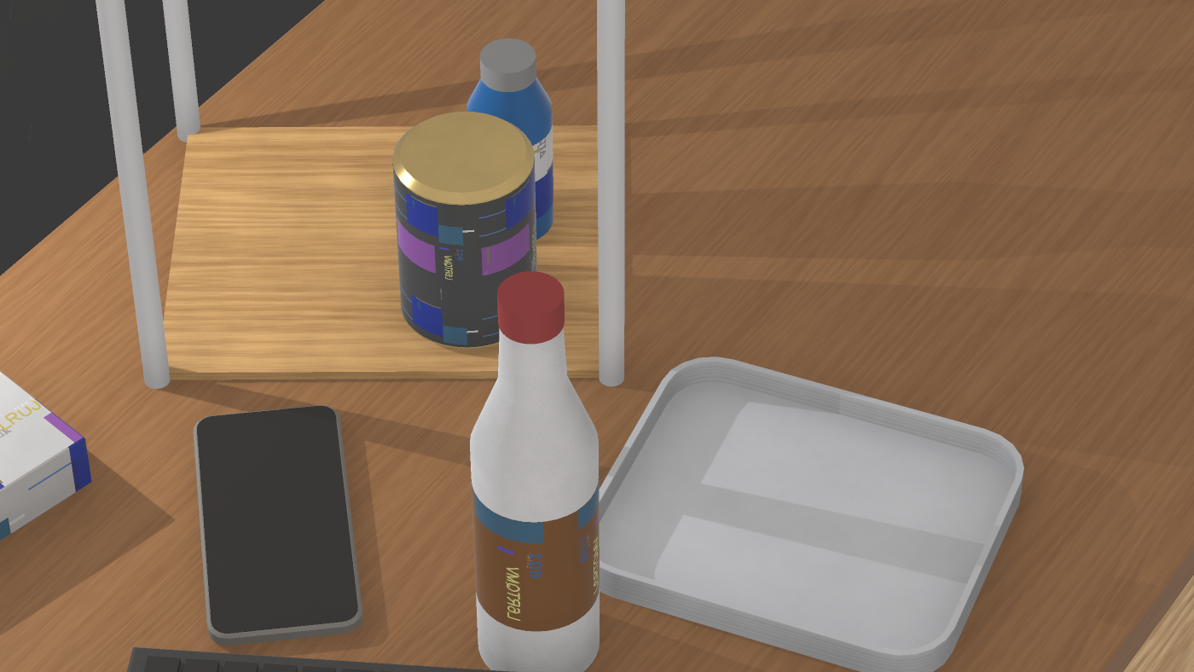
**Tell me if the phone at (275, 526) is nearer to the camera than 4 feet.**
No.

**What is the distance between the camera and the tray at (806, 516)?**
5.8 feet.

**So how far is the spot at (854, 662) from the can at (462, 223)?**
Roughly 1.0 feet in a straight line.

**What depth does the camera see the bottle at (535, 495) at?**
The camera is 5.2 feet from the bottle at (535, 495).

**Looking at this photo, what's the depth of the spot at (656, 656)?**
I'd say 5.6 feet.

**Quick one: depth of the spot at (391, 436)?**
Looks like 6.0 feet.

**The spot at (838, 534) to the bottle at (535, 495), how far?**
Close to 0.7 feet.

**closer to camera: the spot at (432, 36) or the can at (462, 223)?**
Closer: the can at (462, 223)

